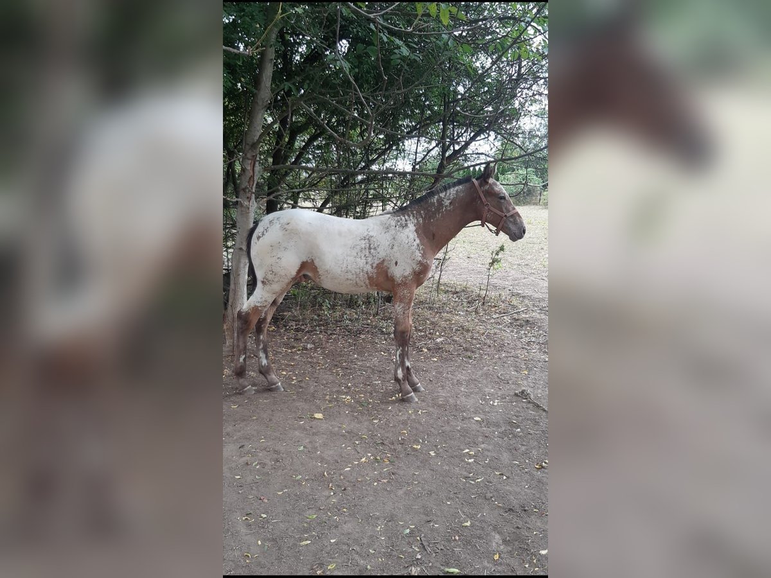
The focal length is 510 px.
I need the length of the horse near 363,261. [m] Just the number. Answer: 2.00
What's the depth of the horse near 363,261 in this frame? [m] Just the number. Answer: 3.47
